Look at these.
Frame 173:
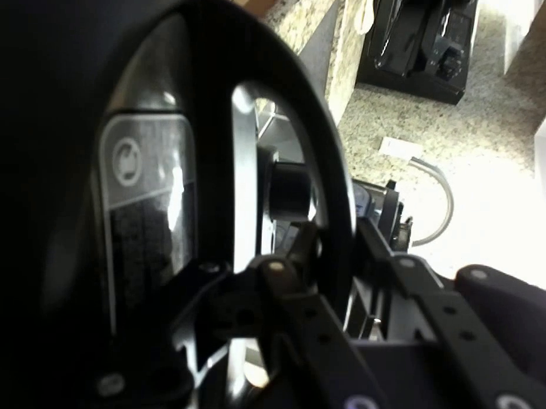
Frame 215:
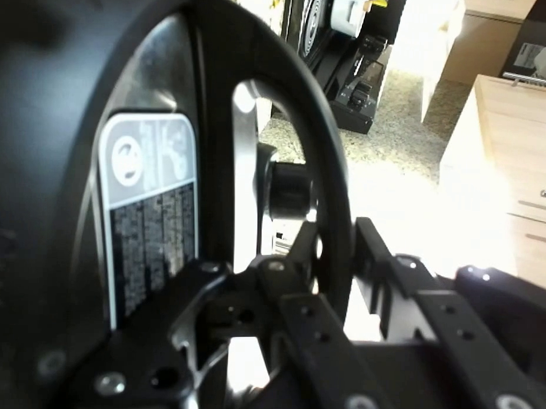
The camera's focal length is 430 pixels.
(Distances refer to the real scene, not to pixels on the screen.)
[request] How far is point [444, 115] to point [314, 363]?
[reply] The 3D distance between point [444, 115] and point [314, 363] comes to 1762mm.
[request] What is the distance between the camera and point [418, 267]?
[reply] The distance from the camera to point [418, 267] is 129mm.
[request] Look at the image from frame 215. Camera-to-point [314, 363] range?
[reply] The image puts point [314, 363] at a depth of 81mm.
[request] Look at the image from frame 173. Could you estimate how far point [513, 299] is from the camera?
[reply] Point [513, 299] lies at roughly 112mm from the camera.
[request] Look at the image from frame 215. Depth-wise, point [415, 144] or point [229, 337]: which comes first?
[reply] Of point [415, 144] and point [229, 337], the camera is closer to point [229, 337].
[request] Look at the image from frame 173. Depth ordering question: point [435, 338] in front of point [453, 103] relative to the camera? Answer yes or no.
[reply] yes
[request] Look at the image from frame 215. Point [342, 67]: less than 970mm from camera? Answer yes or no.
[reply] no
